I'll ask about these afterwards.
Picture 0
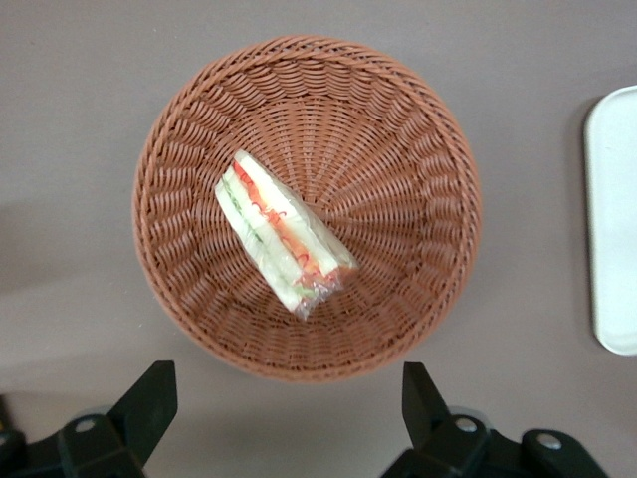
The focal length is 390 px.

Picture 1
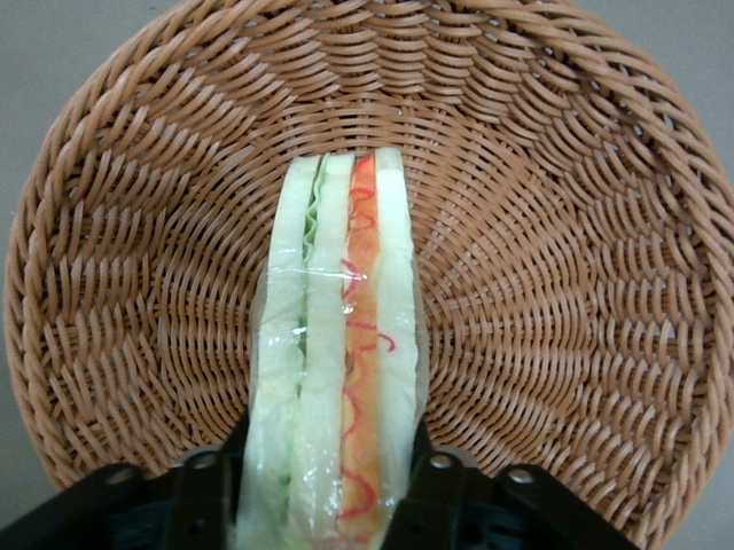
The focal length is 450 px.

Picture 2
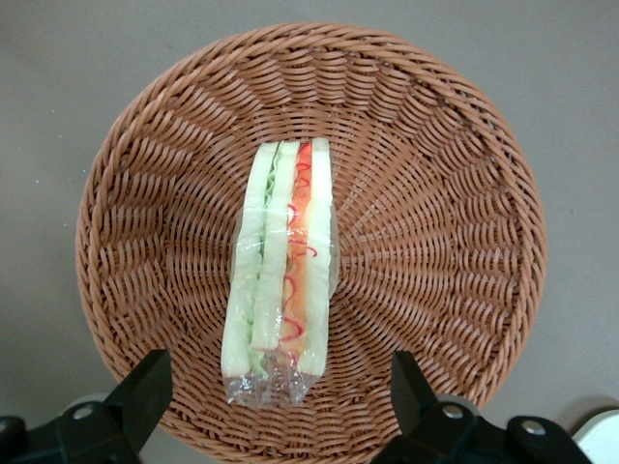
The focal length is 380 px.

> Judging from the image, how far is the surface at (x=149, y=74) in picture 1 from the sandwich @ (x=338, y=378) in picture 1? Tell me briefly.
About 12.6 centimeters apart.
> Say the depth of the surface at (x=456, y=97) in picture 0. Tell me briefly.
Approximately 35.6 centimeters.
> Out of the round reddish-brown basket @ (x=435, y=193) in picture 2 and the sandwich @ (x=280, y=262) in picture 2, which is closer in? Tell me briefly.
The sandwich is nearer.
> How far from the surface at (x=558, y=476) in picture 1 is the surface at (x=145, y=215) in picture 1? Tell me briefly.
Roughly 23.4 centimeters in a straight line.
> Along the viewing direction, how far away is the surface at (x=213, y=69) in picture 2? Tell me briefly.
21.5 centimeters from the camera.
